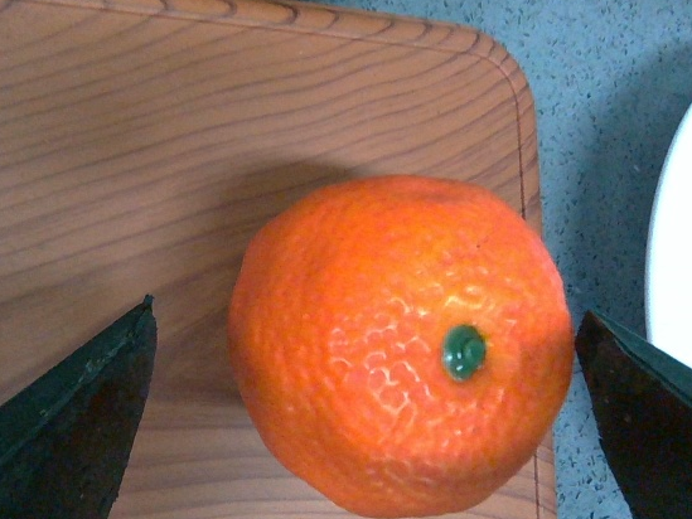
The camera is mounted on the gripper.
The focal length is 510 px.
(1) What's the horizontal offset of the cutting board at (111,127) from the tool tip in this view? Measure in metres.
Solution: 0.066 m to the left
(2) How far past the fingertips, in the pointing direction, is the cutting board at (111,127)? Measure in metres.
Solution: 0.055 m
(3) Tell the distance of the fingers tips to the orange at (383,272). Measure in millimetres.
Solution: 21 mm
